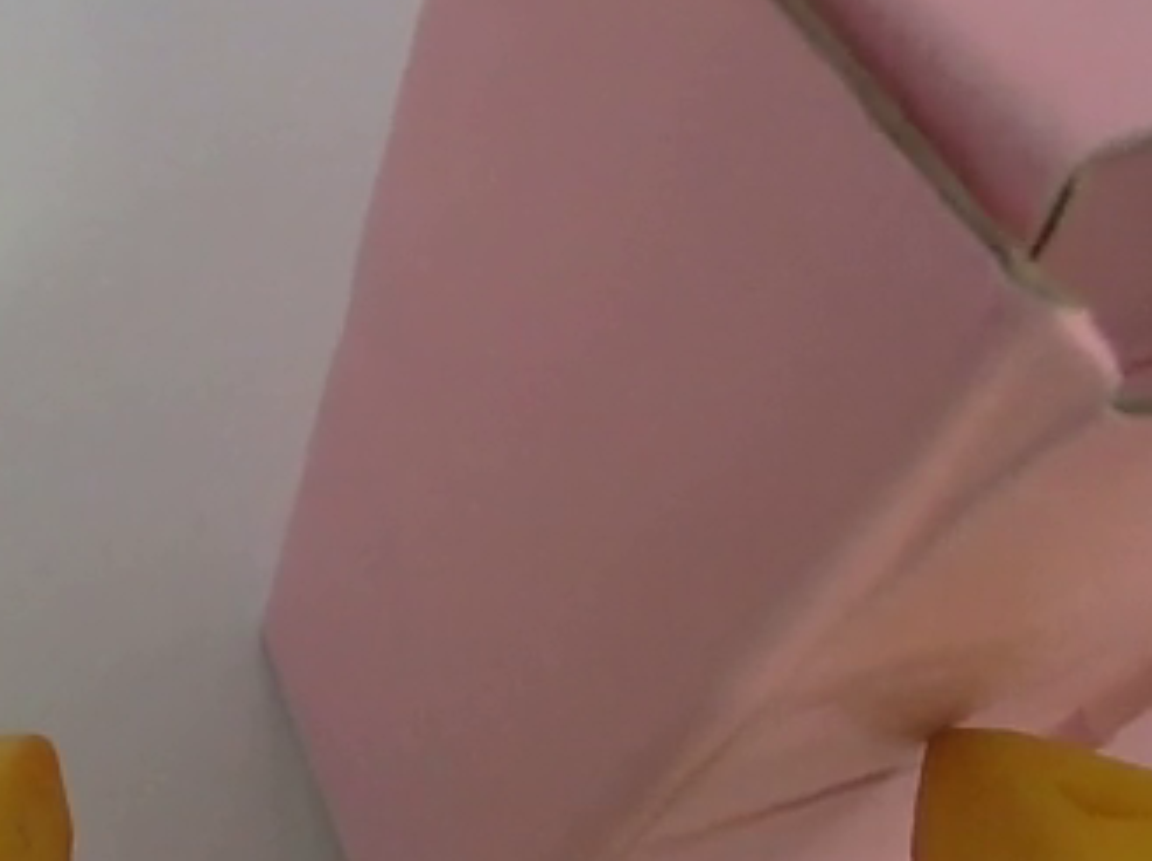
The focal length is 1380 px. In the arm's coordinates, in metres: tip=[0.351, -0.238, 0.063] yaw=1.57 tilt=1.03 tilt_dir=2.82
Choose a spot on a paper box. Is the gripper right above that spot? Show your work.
Paper box: at (968, 215)
Spot straight below the gripper: (469, 810)
Gap right in the image: about -0.012 m, after correcting for the viewing angle (in raw pixels, the point is right of the landing spot)
Gap up in the image: about 0.011 m
Image right, in the arm's axes = (cos(yaw), sin(yaw)) = (cos(1.57), sin(1.57)) = (0.001, 1.000)
Image up, in the arm's axes = (-sin(yaw), cos(yaw)) = (-1.000, 0.001)
Move = gap right * image right + gap up * image up = -0.012 * (0.001, 1.000) + 0.011 * (-1.000, 0.001) = (-0.011, -0.012) m
Goal = tip + move = (0.351, -0.238) + (-0.011, -0.012) = (0.340, -0.250) m
Length of the move = sqrt((-0.011)^2 + (-0.012)^2) = 0.016 m
Lined up (within 0.02 m)? 0.016 < 0.02, so yes
